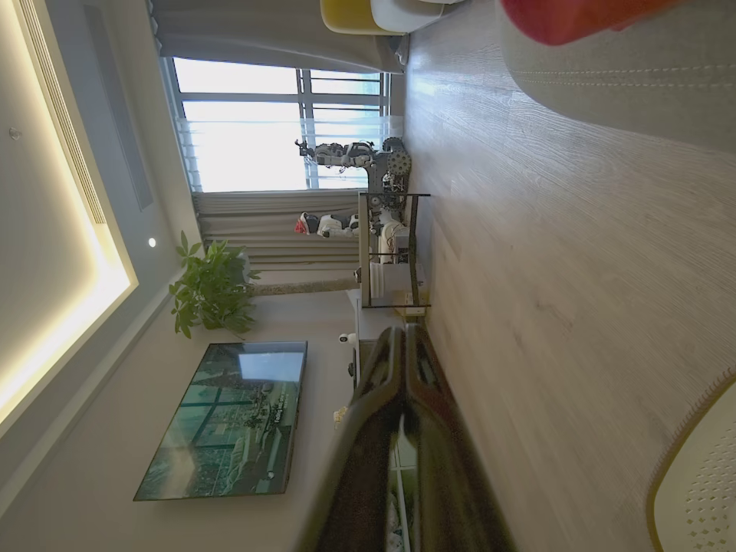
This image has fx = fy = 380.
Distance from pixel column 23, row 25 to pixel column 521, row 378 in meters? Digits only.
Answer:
3.63
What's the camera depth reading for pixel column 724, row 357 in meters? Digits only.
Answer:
0.45
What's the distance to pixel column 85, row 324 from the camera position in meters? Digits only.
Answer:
3.07
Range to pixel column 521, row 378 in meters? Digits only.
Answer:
1.10
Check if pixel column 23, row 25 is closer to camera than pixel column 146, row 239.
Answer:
Yes
